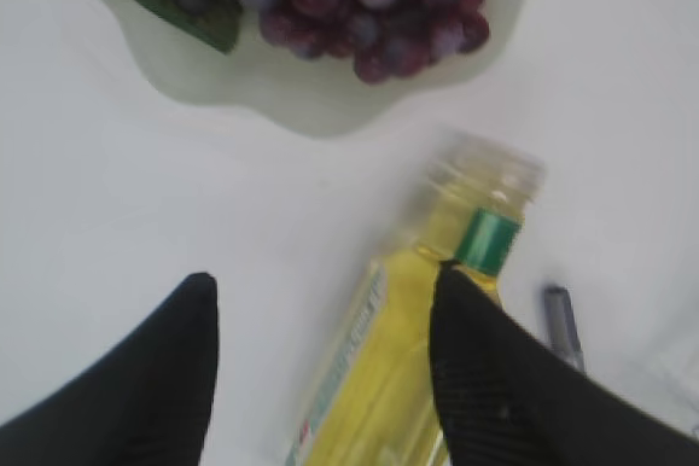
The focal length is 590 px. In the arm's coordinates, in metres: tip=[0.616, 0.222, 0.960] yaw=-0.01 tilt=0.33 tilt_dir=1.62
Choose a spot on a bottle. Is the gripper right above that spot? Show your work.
Bottle: pixel (370, 418)
Going straight down, the gripper lands at: (325, 202)
Error right in the picture ~ 0.021 m
Error up in the picture ~ -0.090 m
Picture right, in the arm's axes = (cos(yaw), sin(yaw)) = (cos(-0.01), sin(-0.01)) = (1.000, -0.010)
Picture up, in the arm's axes = (-sin(yaw), cos(yaw)) = (0.010, 1.000)
Move = error right * picture right + error up * picture up = 0.021 * (1.000, -0.010) + (-0.090) * (0.010, 1.000) = (0.020, -0.090) m
Goal = tip + move = (0.616, 0.222) + (0.020, -0.090) = (0.636, 0.132) m
Distance to move = sqrt(0.020**2 + (-0.090)**2) = 0.092 m
Lined up (within 0.02 m)? 0.092 >= 0.02, so no
